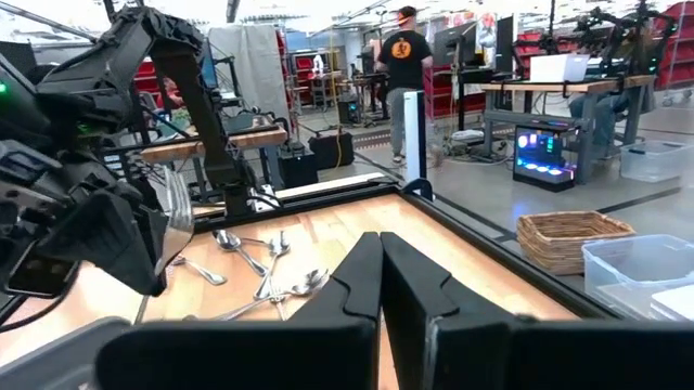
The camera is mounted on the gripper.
<question>Of the fork at <179, 226> and the shiny spoon at <317, 276>, which is nearer to your fingertips?</question>
<answer>fork</answer>
